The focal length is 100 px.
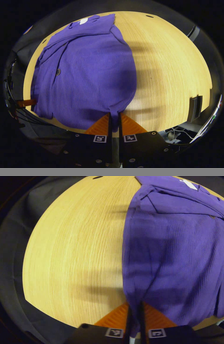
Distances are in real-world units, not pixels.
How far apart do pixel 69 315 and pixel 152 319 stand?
0.16 meters

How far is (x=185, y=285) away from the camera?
103mm

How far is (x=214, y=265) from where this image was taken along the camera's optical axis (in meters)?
0.08

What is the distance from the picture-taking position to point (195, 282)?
0.319 feet

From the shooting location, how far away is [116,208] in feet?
0.52

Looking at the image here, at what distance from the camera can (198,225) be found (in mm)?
109

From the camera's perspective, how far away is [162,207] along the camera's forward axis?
0.14 m

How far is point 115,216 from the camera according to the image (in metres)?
0.15

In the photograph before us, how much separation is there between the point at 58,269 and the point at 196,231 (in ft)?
0.87

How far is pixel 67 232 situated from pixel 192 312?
28.3cm

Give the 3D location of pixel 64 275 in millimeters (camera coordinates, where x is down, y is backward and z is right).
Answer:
(28, -156, -89)

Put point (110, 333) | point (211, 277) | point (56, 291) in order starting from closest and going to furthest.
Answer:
point (110, 333)
point (211, 277)
point (56, 291)

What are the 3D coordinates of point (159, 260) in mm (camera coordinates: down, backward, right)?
(0, -121, 66)

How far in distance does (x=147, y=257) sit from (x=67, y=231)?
0.545ft

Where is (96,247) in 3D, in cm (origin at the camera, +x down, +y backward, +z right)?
(-2.3, -14.8, -2.6)

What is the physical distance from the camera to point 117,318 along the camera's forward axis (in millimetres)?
82

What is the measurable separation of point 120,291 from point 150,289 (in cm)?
4.3

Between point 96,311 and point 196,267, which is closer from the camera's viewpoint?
point 196,267

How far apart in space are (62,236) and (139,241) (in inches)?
6.10

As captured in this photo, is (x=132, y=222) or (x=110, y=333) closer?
(x=110, y=333)

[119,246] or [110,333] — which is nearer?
[110,333]

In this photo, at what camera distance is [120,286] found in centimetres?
13.0

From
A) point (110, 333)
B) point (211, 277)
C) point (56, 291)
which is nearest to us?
point (110, 333)
